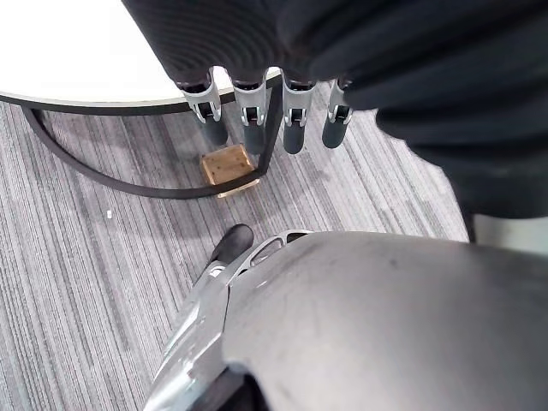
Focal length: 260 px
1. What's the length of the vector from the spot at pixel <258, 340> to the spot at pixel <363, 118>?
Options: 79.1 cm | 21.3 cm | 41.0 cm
79.1 cm
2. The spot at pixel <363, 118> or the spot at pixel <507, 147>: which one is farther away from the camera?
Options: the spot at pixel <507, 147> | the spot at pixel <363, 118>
the spot at pixel <363, 118>
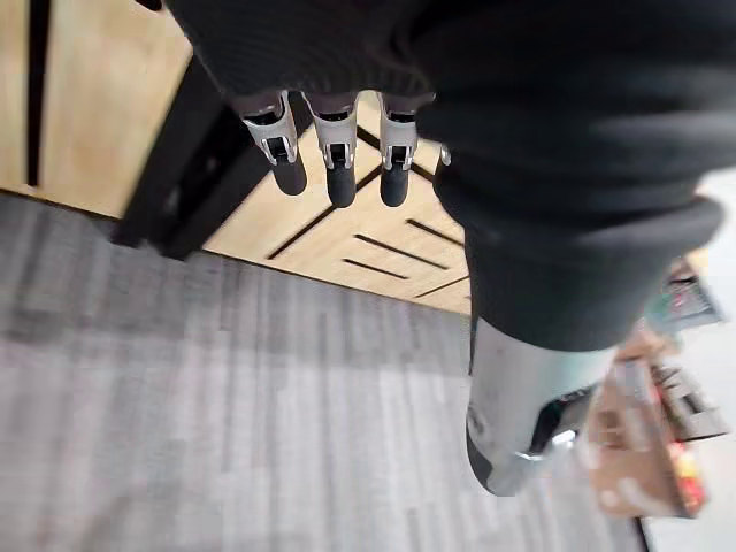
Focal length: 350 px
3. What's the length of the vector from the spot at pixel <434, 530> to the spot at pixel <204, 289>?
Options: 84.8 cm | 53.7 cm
84.8 cm
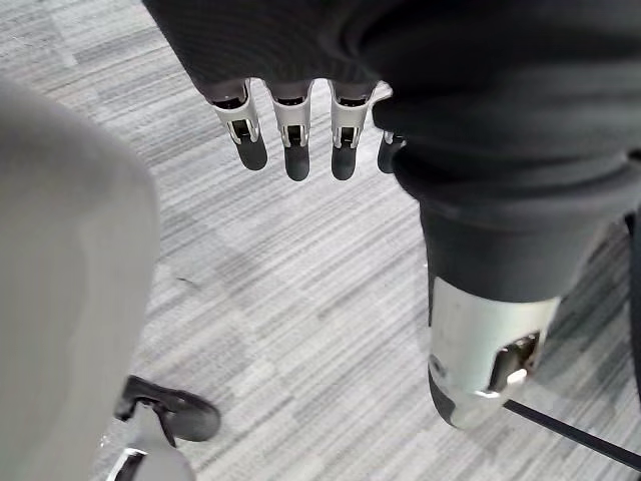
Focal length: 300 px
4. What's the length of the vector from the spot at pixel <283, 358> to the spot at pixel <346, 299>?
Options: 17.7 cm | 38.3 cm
17.7 cm
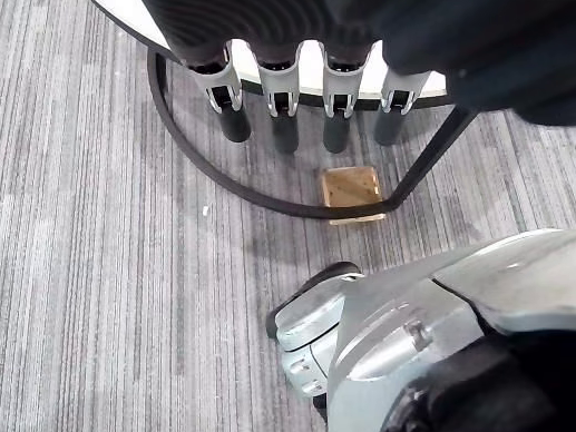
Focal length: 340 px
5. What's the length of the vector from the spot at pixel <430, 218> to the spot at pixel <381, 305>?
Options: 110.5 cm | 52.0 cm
52.0 cm
